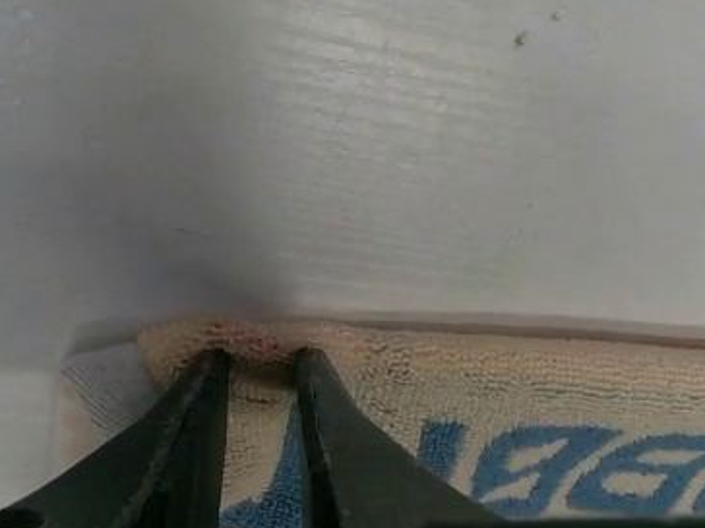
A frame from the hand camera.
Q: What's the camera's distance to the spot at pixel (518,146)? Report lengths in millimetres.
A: Around 136 mm.
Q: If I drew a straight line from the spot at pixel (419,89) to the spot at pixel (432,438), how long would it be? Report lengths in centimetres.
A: Around 8.5 cm.
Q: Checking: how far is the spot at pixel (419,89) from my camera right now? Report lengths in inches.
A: Around 4.9 in.
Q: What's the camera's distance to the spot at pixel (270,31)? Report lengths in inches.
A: Around 4.4 in.
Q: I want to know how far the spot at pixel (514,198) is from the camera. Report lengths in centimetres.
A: Around 14.3 cm.
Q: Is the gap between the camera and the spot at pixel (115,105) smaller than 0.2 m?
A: Yes.
